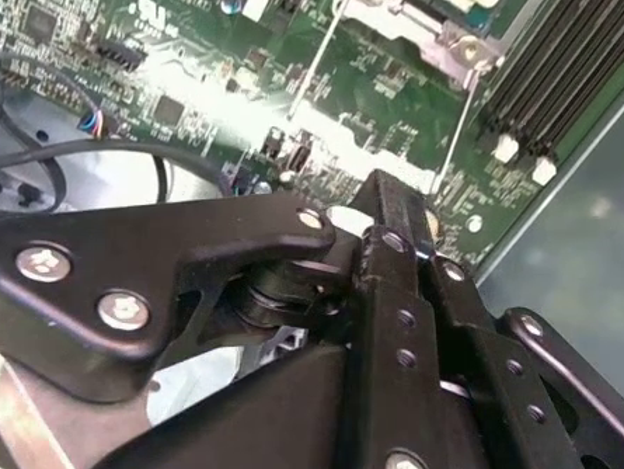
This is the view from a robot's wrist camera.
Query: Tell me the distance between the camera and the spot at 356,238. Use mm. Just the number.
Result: 131
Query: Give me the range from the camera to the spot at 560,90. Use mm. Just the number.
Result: 228
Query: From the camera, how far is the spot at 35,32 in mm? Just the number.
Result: 233
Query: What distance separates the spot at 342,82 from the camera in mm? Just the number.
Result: 236
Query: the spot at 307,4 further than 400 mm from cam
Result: no
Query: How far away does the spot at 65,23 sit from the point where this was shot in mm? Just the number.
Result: 231
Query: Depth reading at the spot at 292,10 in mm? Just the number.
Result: 221
